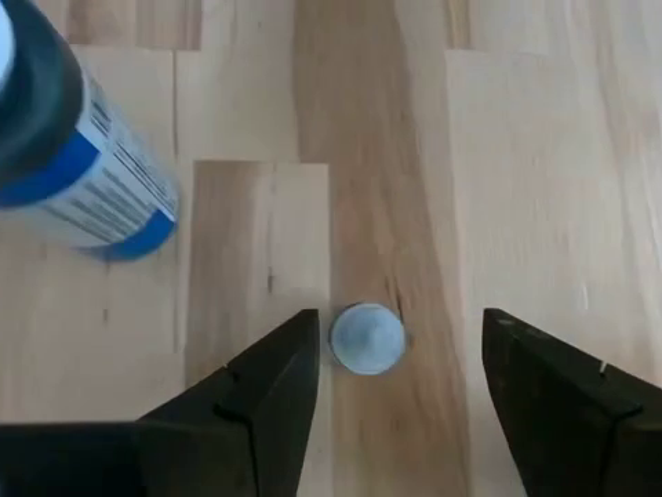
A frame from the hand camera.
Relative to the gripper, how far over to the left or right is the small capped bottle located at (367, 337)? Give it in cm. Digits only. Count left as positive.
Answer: +0.9
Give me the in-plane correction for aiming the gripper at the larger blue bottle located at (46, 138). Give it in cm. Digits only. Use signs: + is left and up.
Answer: +6.0, +4.8
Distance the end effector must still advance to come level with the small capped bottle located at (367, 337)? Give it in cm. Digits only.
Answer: 2.2
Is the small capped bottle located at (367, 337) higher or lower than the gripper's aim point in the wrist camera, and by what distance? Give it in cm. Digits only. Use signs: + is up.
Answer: -1.7
